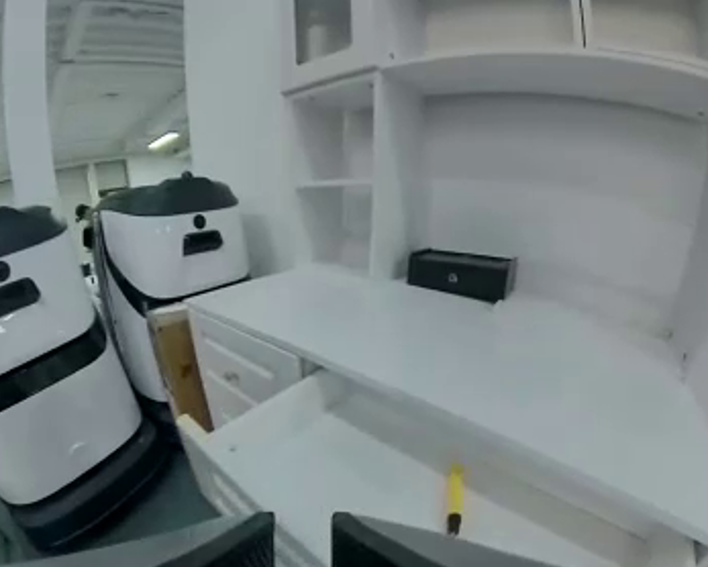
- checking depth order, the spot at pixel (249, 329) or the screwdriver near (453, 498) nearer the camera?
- The screwdriver near (453, 498).
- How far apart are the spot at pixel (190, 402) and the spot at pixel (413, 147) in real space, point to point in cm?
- About 97.8 cm.
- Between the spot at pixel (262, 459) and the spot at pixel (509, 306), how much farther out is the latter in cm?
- About 31.0 cm.
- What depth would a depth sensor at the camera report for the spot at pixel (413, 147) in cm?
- About 82.6 cm.
